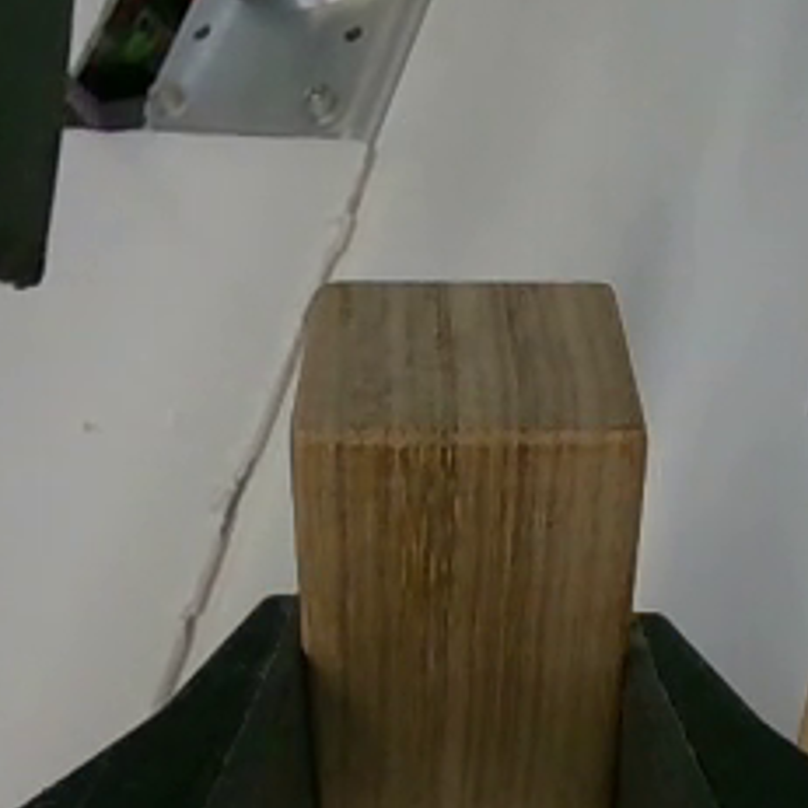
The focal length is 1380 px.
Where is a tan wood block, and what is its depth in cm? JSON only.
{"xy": [466, 424], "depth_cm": 11.4}
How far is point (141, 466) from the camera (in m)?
0.402
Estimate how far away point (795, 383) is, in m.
0.352
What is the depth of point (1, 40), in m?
0.111
